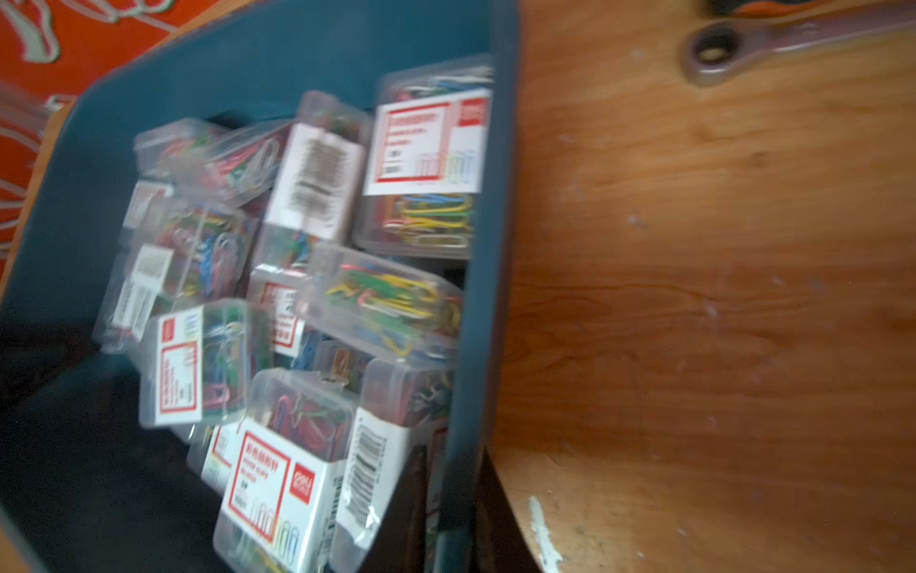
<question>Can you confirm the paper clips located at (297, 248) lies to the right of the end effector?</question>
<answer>no</answer>
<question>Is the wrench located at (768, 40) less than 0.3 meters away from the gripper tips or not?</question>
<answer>yes</answer>
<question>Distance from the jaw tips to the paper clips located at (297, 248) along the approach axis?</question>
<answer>3.2 inches</answer>
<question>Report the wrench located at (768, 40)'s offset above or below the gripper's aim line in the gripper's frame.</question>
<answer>4.3 inches up</answer>
